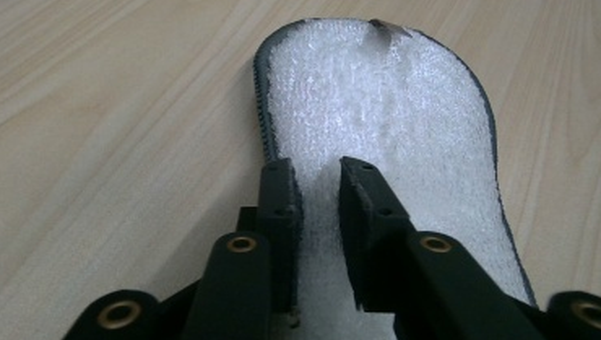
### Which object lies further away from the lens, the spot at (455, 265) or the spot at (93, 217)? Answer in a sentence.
Seen from the camera, of the spot at (455, 265) and the spot at (93, 217) the further one is the spot at (93, 217).

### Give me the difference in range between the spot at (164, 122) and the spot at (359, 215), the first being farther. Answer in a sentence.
Along the optical axis, the spot at (164, 122) lies beyond the spot at (359, 215) by 4.6 centimeters.

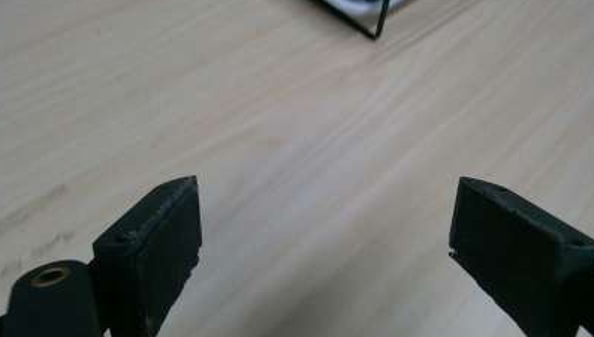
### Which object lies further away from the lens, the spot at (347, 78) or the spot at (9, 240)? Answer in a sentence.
Seen from the camera, of the spot at (347, 78) and the spot at (9, 240) the further one is the spot at (347, 78).

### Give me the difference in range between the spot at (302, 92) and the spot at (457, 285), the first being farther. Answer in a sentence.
Along the optical axis, the spot at (302, 92) lies beyond the spot at (457, 285) by 5.6 centimeters.

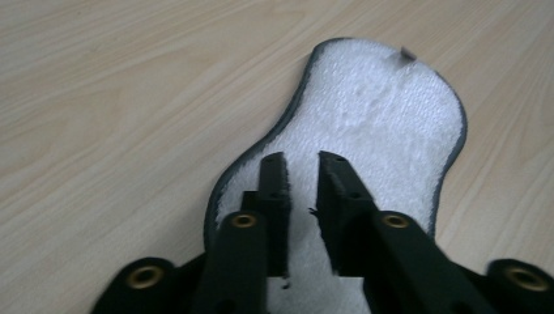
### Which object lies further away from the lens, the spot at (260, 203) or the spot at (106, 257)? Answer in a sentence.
Seen from the camera, of the spot at (260, 203) and the spot at (106, 257) the further one is the spot at (106, 257).

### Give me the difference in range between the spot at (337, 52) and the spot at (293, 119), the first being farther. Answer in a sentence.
Along the optical axis, the spot at (337, 52) lies beyond the spot at (293, 119) by 2.3 centimeters.

